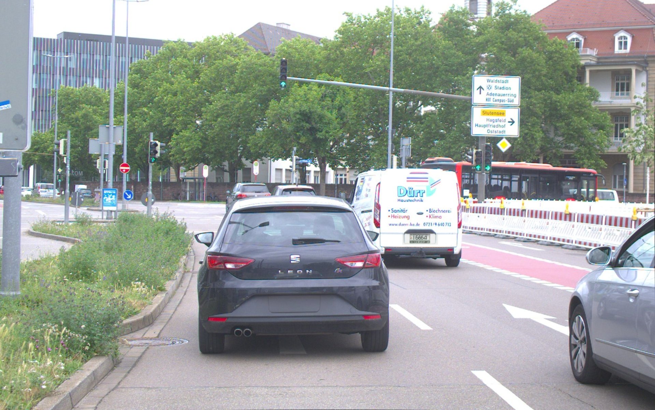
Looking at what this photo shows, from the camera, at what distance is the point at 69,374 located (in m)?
8.59

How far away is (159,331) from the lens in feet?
41.3

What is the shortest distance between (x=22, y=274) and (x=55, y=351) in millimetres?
4265

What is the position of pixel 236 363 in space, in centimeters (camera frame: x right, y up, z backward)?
(-77, -140, -1013)

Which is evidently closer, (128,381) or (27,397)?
(27,397)

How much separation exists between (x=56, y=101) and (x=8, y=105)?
0.44 metres

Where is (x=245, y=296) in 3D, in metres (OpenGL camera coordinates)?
(-0.66, -0.78, -9.55)

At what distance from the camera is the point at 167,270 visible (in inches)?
630

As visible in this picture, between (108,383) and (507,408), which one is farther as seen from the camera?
(108,383)

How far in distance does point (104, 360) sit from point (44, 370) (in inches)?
62.2

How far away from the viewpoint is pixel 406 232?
22492 millimetres

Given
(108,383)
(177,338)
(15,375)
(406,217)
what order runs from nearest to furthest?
(15,375), (108,383), (177,338), (406,217)

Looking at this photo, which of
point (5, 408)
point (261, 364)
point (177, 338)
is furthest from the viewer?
point (177, 338)

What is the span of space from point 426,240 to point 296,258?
13.1 m

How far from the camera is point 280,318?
9530 millimetres

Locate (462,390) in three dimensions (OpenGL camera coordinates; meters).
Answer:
(1.03, -1.41, -8.81)

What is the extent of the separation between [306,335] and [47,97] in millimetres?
3564

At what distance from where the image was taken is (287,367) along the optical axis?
391 inches

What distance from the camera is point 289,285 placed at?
9522mm

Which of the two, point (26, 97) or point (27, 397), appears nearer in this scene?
point (27, 397)

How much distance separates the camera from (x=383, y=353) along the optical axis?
1011cm

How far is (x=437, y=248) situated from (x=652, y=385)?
1517 centimetres

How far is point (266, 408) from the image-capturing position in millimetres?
8025
